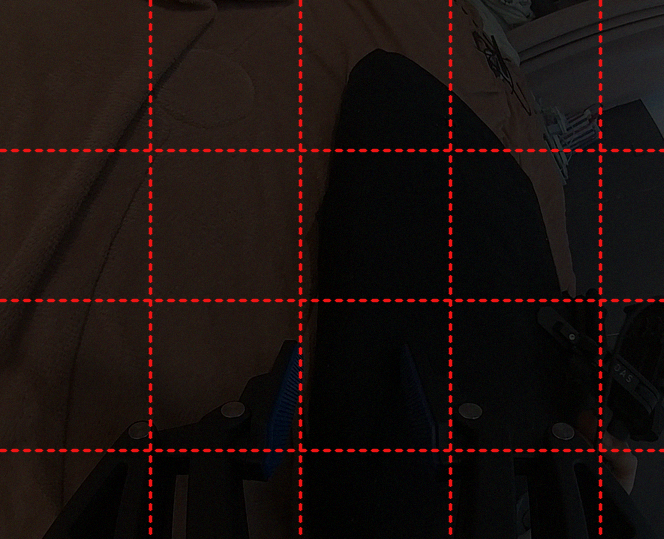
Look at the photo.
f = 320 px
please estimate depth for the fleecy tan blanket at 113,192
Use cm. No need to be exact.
approximately 9 cm
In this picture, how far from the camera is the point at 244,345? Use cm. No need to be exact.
approximately 11 cm
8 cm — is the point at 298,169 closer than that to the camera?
no
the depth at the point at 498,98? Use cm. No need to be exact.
approximately 41 cm
